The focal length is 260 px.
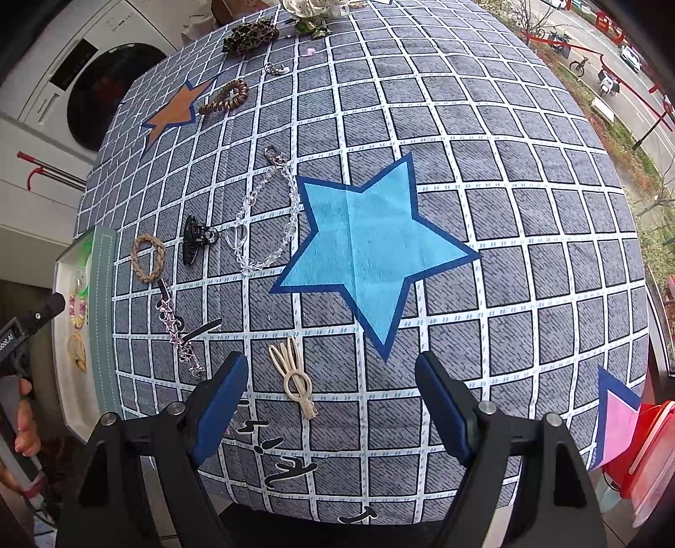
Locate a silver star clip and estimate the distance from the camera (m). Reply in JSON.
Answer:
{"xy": [177, 333], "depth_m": 0.187}

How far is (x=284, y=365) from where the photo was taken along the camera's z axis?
6.39 inches

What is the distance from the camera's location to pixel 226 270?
0.613 ft

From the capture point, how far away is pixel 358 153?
0.174 m

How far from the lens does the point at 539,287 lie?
131 mm

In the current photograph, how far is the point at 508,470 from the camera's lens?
0.383 feet

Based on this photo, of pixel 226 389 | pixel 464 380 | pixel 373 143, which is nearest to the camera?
pixel 226 389

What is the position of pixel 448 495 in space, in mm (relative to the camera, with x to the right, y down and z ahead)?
(83, 147, 125)

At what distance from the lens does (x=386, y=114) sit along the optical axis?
0.172 meters

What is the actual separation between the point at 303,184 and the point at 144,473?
0.371m

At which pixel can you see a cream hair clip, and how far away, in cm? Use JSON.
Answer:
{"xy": [293, 377], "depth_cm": 16.0}

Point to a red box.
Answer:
(646, 455)

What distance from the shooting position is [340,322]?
0.161m

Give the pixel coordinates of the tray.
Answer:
(103,295)

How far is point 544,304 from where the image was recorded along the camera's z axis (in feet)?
0.422

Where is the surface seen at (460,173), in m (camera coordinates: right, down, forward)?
(0.090, -0.080, 0.153)

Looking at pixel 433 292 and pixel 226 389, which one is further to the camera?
pixel 433 292

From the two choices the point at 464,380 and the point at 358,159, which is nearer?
the point at 464,380

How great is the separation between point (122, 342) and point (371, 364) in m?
0.262

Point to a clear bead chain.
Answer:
(266, 224)

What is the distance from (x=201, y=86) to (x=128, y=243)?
0.785 ft

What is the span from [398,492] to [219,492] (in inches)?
6.24
